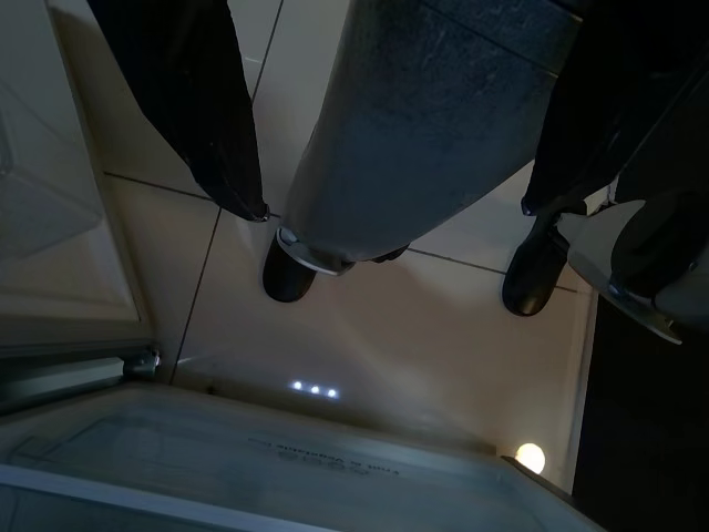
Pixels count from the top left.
What's the distance between point (634, 299) and point (156, 364) in millimeters? Answer: 511
What's the distance between point (531, 423) and point (478, 428) in millimeters? Answer: 77
What's the distance between point (464, 391) and point (506, 73) in millimeters? Answer: 563
What's the depth to point (531, 423) in millimeters? Answer: 609
For this image, determine the depth of point (634, 299). Give it in millimeters. Answer: 343
Order point (365, 145) and point (464, 391) by distance to the camera: which is closest? Answer: point (365, 145)
In terms of distance to the camera, which is greater: point (506, 73) or point (478, 428)? Answer: point (478, 428)
What's the camera depth reading for point (156, 364) in millimeters? Answer: 538
